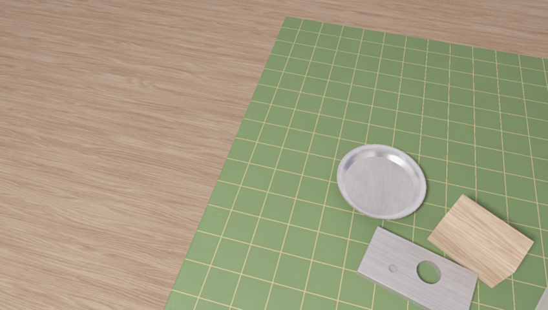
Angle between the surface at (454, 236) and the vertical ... 0°
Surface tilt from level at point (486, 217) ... 0°
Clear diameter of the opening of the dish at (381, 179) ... 101 millimeters
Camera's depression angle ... 55°
